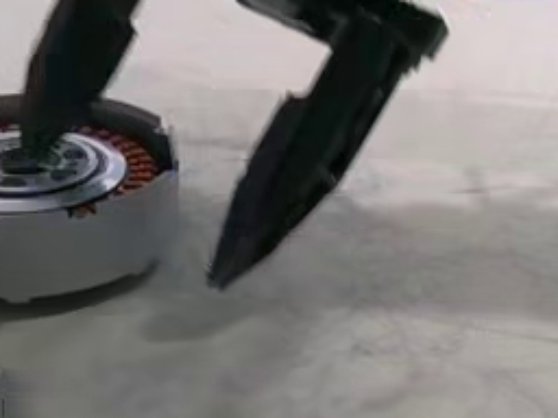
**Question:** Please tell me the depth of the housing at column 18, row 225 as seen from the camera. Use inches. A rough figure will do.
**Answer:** 9 in

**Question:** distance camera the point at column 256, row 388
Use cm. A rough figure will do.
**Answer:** 21 cm

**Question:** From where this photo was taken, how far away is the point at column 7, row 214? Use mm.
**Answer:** 229 mm

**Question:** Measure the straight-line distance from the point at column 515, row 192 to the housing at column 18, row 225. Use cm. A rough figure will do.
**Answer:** 19 cm

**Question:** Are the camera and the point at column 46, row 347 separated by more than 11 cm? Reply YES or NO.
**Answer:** YES

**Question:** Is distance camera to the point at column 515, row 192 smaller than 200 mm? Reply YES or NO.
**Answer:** NO

